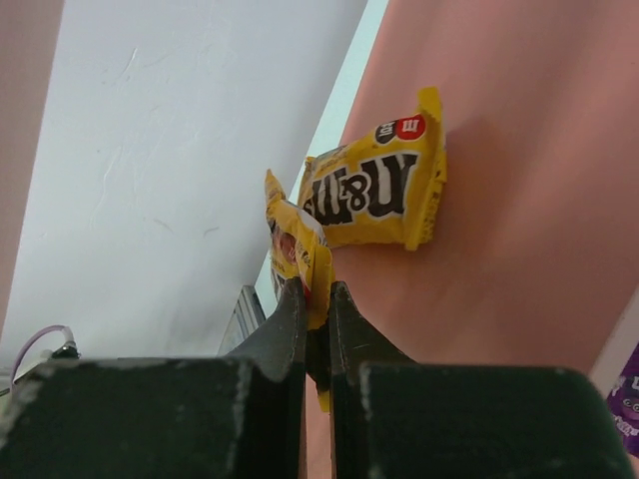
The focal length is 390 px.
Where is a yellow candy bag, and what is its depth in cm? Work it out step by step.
Location: (371, 190)
Opposite edges: (362, 138), (425, 242)
Size in the image = sqrt((425 - 362)^2 + (242 - 138)^2) = 122 px
Physical size ≈ 5.1 cm
Distance = focal length * physical size / size in the image = 390 * 5.1 / 122 = 16.3 cm
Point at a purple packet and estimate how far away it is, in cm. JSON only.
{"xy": [624, 394], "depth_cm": 21.7}
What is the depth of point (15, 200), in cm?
17.8
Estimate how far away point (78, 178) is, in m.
0.688
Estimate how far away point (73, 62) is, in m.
0.606
